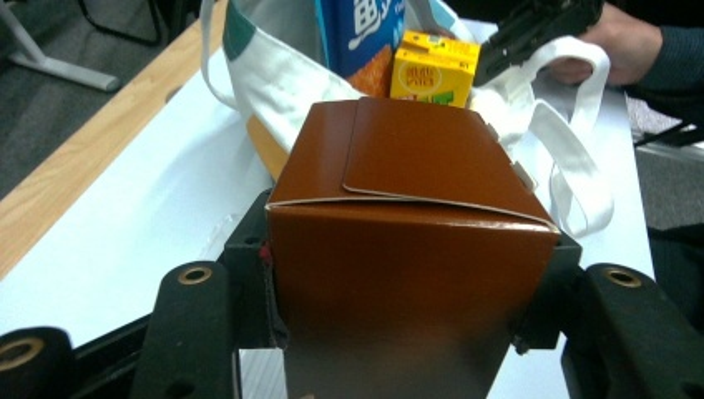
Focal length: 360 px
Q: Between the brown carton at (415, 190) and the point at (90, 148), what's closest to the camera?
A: the brown carton at (415, 190)
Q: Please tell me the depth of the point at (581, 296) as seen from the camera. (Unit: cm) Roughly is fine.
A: 7 cm
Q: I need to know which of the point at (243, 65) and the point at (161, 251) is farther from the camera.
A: the point at (161, 251)
